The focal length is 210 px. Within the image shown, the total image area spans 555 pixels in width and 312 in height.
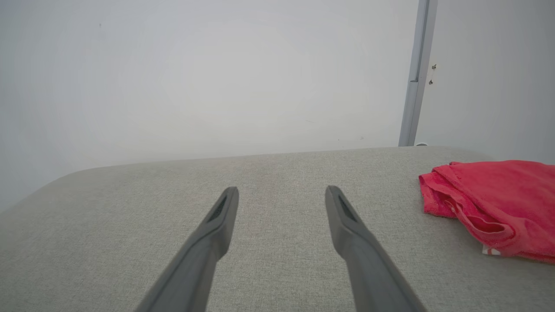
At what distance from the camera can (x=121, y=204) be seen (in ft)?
1.229

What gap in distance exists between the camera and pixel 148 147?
2.265 feet

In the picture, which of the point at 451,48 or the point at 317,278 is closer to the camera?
the point at 317,278

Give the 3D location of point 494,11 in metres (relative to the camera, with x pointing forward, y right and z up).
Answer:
(0.438, 0.483, 0.316)

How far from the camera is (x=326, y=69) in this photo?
539mm

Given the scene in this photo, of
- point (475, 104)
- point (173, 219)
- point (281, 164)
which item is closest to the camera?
point (173, 219)

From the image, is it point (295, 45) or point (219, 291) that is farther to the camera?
point (295, 45)

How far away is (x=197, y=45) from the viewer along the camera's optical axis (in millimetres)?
535

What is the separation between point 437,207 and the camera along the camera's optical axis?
0.856ft

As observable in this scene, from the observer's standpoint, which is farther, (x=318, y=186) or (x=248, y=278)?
(x=318, y=186)

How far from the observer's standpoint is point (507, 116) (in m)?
0.551

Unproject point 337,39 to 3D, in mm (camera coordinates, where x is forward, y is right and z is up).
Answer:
(502, 145, 273)

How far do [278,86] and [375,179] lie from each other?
354mm

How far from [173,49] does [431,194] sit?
629mm

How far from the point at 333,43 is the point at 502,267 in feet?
1.626

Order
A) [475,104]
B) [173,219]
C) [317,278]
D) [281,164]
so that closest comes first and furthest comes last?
1. [317,278]
2. [173,219]
3. [281,164]
4. [475,104]

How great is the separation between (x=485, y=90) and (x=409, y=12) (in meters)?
0.292

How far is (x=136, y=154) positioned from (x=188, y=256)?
767 mm

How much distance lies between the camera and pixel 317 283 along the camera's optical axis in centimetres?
21.5

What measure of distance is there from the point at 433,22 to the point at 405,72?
0.115 m

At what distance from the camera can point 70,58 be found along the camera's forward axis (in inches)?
22.08

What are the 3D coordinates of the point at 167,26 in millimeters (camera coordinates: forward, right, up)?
(516, -268, 316)

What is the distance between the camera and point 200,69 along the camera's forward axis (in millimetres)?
564
